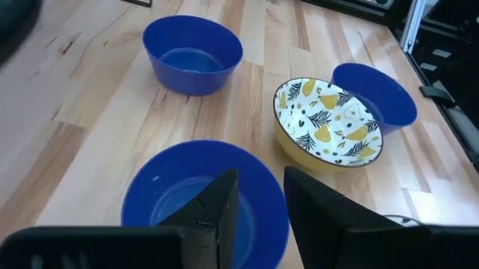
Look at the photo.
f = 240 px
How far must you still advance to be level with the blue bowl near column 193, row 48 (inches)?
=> 11.0
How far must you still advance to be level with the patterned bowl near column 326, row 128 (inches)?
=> 7.7
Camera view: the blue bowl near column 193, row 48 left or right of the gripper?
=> left
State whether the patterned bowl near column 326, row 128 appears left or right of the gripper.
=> right
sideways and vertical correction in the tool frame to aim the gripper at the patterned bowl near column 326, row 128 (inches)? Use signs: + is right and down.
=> (3.8, 1.5)
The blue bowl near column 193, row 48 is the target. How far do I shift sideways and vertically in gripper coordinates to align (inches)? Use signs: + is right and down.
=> (-3.2, -2.2)
